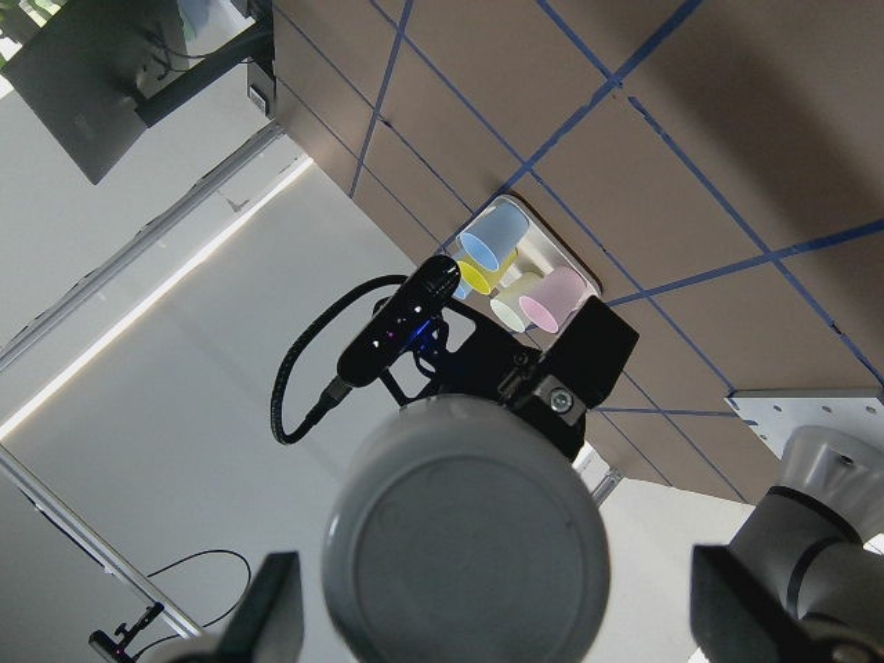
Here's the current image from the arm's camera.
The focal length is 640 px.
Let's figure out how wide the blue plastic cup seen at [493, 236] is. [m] 0.099
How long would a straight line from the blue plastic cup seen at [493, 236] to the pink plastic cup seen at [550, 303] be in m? 0.130
